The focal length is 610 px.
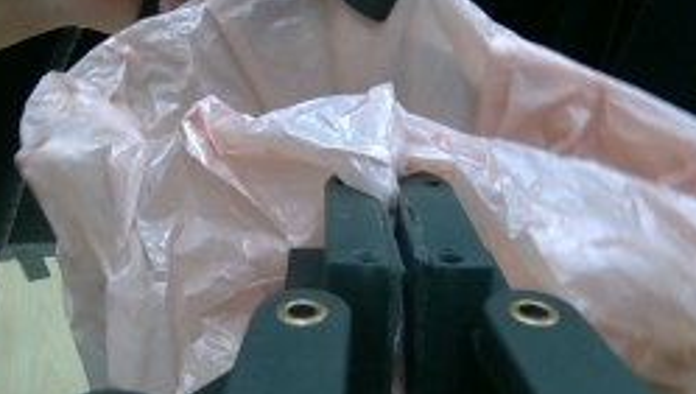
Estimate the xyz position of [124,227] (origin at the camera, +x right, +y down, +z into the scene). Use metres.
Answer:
(-0.052, 0.007, 0.140)

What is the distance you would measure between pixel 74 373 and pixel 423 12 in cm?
43.2

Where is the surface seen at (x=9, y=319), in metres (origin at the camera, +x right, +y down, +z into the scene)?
(-0.297, 0.108, 0.526)

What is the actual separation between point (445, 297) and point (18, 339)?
20.88 inches

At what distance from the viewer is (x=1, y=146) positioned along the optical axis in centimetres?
125.1

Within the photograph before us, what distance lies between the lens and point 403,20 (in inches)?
8.29

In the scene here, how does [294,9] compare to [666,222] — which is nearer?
[666,222]

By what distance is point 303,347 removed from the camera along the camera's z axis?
6.7 cm

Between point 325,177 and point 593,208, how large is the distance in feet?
0.22

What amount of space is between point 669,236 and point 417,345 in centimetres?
8.6

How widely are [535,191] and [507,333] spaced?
0.240 feet

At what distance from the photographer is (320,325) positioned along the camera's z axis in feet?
0.23

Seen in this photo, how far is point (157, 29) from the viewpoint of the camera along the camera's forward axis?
0.680 feet

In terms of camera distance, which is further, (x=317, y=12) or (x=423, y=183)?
(x=317, y=12)

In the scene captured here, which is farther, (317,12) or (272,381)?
(317,12)

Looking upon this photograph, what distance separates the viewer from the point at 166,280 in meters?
0.13

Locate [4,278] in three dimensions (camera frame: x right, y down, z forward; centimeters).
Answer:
(-32.8, 7.7, 57.0)

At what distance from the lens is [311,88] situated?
0.23 meters

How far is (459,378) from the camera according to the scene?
0.08 metres

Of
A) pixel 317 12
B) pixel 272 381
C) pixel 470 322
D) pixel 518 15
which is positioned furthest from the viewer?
pixel 518 15

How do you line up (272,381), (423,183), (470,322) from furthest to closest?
(423,183) > (470,322) > (272,381)

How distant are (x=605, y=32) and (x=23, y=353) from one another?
160.0cm

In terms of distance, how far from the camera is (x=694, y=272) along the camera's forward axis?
0.438 ft
